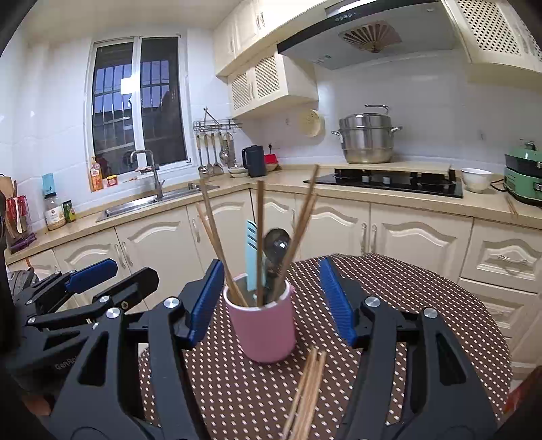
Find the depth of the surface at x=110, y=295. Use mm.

86 mm

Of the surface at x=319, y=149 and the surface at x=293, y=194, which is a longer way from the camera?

the surface at x=319, y=149

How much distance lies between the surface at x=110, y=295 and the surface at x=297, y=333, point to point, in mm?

268 mm

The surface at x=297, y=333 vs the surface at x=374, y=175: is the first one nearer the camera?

yep

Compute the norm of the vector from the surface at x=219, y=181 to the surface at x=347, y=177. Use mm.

950 mm

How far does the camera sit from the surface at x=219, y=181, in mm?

1534 mm

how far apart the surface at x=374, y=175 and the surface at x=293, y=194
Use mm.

398 mm

